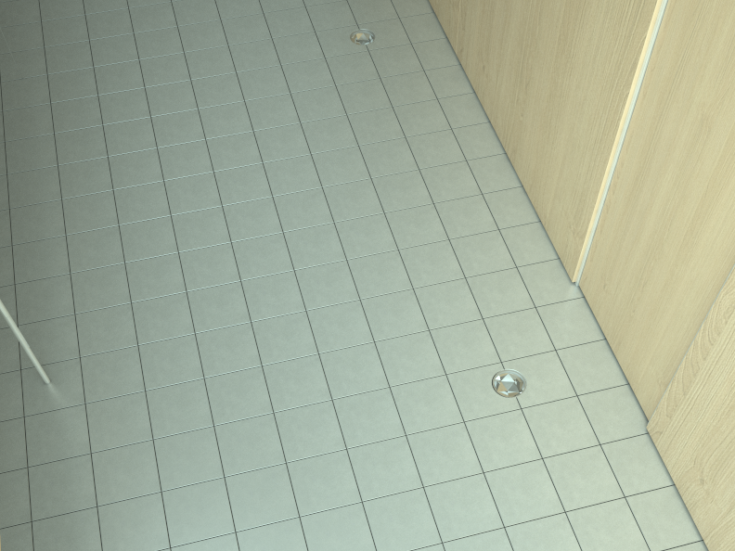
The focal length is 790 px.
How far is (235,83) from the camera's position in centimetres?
612

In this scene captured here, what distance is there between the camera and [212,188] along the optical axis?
5393 millimetres

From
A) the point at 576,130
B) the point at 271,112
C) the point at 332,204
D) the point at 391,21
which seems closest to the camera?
the point at 576,130

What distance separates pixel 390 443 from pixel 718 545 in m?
1.68

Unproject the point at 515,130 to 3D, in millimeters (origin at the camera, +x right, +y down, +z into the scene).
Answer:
(931, -869, 5355)

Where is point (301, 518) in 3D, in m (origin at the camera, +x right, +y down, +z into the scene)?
(-0.33, 1.18, 3.76)

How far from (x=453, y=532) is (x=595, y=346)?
4.73ft

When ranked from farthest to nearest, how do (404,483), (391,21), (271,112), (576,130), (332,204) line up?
1. (391,21)
2. (271,112)
3. (332,204)
4. (576,130)
5. (404,483)

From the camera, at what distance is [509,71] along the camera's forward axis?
17.5 ft

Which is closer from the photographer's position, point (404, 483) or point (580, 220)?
point (404, 483)

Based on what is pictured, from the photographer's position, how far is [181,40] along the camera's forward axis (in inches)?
255

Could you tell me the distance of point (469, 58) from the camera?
6.03 m

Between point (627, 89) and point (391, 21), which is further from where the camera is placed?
point (391, 21)

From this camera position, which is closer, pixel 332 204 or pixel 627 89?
pixel 627 89

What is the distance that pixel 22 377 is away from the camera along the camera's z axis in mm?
4388

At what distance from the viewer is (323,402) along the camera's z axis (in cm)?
425

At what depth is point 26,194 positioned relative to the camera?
5377 mm

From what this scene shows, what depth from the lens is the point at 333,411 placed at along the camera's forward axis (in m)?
4.20

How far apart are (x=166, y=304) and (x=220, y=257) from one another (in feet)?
1.52

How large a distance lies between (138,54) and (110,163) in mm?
1147

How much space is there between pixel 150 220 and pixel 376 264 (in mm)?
1452

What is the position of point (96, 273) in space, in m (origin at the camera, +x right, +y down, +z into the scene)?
(-1.62, 0.00, 4.91)

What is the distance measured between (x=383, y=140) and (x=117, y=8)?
2488mm
